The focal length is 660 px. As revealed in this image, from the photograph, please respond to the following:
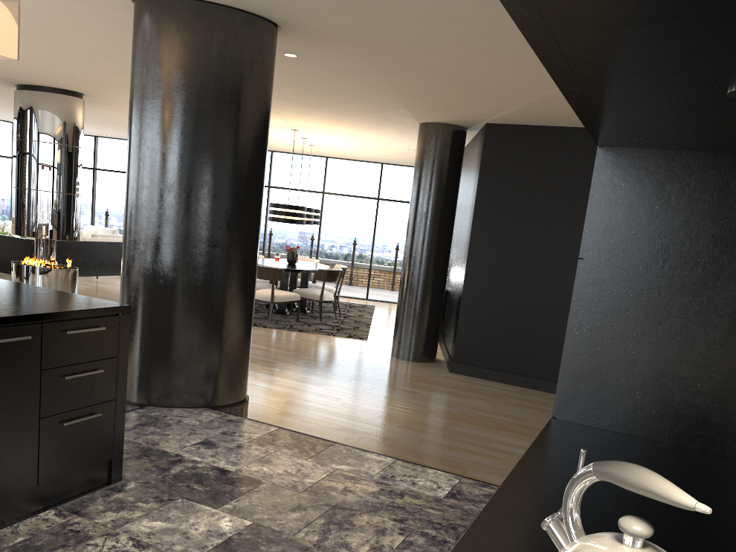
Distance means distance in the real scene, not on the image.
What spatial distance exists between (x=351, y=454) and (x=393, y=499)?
61 centimetres

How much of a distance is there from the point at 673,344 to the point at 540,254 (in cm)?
519

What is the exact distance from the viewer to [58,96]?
824cm

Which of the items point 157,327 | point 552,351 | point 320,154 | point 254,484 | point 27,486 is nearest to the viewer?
point 27,486

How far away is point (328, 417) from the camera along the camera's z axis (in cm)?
514

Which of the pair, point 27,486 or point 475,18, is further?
point 475,18

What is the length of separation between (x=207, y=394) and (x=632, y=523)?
384cm

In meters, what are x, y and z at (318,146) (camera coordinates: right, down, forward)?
(-0.85, -2.21, 11.55)

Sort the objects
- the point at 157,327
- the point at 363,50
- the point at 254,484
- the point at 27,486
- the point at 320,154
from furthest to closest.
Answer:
the point at 320,154 → the point at 363,50 → the point at 157,327 → the point at 254,484 → the point at 27,486

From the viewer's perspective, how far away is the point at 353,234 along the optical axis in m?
13.3

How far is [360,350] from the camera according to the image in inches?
317

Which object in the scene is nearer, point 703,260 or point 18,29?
point 703,260

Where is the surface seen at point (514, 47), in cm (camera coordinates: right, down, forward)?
(91, -142, 427)

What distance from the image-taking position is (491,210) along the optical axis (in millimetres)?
7146

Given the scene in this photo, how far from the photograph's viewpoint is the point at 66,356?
8.79ft

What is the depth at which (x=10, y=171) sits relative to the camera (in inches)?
540

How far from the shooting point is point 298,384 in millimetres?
6073

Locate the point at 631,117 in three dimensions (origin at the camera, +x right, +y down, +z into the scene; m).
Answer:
(0.57, -0.34, 1.47)

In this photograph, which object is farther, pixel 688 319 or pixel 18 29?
pixel 18 29

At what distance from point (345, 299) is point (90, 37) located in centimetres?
825

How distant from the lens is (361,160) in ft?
43.2

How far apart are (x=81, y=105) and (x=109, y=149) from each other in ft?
21.7

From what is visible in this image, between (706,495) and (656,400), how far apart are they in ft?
1.41
